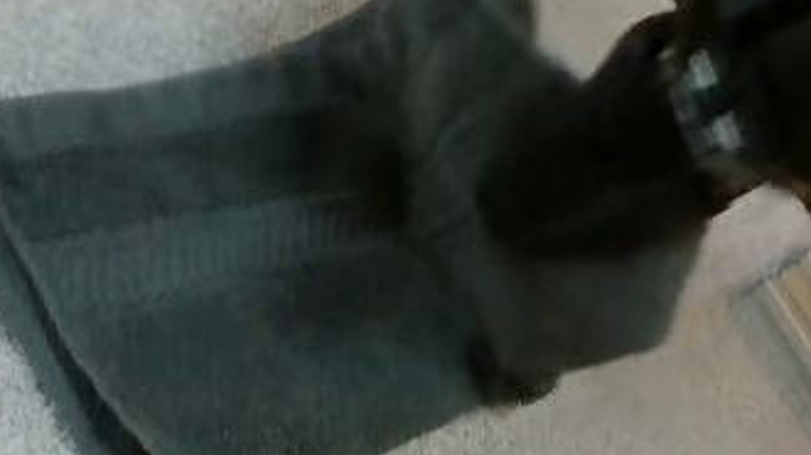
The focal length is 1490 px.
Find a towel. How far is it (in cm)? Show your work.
Position in the image: (246, 276)
Opposite edges: (247, 61), (407, 439)
Size in the image = √((407 - 247)² + (439 - 61)²) = 410 px
Real size ≈ 14.2 cm
Depth = focal length · real size / size in the image = 1490 · 14.2 / 410 = 51.6 cm
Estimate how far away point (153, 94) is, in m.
0.50
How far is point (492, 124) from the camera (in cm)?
45.2
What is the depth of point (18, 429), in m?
0.42
